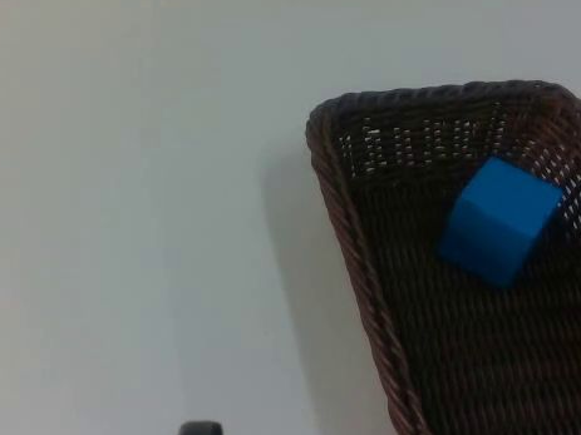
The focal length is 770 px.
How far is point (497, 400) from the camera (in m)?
0.438
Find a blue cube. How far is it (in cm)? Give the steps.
Location: (505, 207)
Edge pixels: (469, 270), (524, 172)
Span in pixels = sqrt((524 - 469)**2 + (270 - 172)**2) = 112 px
True span ~ 6.8 cm
Depth = focal length * true span / span in pixels = 770 * 6.8 / 112 = 46.8 cm
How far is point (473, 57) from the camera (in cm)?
66.9
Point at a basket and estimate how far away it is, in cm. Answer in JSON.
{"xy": [512, 385], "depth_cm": 44.5}
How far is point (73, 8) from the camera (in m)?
0.697
